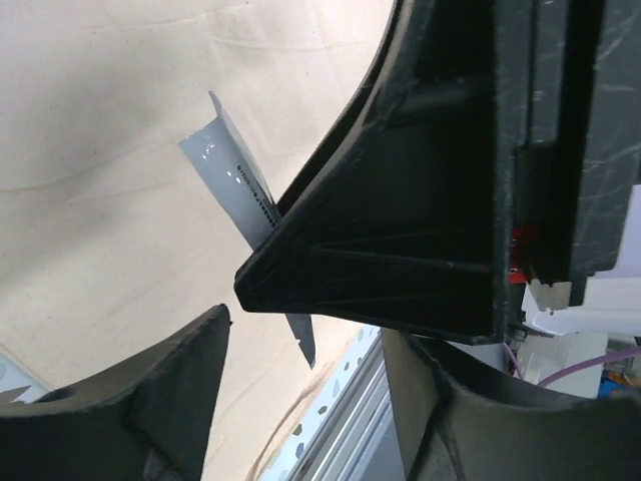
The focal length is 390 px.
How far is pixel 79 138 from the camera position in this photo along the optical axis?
0.195 metres

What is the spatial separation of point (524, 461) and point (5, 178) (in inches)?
8.63

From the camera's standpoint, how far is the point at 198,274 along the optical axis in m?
0.259

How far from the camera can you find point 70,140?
19.2cm

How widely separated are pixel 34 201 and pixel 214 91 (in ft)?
0.404

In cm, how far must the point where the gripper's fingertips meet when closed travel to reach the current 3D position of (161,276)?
13.0

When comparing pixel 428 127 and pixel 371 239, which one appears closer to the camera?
pixel 428 127

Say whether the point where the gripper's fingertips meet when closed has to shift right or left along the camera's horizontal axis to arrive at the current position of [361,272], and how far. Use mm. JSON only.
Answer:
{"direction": "right", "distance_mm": 18}

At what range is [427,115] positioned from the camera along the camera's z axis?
3.07 inches

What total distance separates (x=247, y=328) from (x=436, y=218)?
23.1cm

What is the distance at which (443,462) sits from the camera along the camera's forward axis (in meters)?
0.072

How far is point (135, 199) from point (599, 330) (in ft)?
1.435

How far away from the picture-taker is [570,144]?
78mm

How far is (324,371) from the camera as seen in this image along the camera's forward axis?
378mm

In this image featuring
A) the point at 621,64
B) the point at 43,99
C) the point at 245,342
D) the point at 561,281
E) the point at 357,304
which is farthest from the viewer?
the point at 245,342

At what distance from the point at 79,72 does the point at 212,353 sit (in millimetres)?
165

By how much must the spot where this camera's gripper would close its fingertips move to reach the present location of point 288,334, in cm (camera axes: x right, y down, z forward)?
(-2.4, 5.3, 18.7)

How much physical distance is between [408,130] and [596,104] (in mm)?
34

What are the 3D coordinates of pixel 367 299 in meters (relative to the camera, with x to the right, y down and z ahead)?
(0.011, 0.016, 0.112)

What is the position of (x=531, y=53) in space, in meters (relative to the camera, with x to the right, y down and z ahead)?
(0.033, -0.031, 0.063)

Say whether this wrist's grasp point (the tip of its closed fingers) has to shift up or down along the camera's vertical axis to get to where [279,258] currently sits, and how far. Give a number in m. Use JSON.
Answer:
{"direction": "up", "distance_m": 0.020}

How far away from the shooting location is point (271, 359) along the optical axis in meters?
0.323

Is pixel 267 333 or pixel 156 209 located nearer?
pixel 156 209

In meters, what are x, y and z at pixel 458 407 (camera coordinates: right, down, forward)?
(0.022, 0.027, 0.065)

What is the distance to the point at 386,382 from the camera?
0.493 metres

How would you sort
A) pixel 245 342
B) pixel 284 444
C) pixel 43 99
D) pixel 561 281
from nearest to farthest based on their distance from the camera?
1. pixel 561 281
2. pixel 43 99
3. pixel 245 342
4. pixel 284 444
